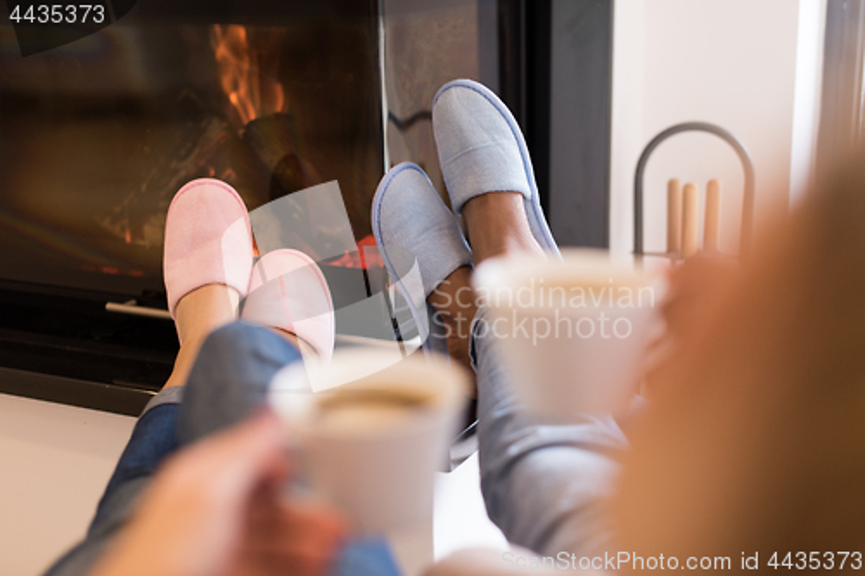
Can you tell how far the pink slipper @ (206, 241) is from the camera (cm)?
Approximately 88.7 cm
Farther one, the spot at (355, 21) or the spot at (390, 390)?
The spot at (355, 21)
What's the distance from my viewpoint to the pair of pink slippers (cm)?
Approximately 87.1 cm
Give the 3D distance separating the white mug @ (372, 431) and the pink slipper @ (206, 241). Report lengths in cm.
Approximately 58.8 cm
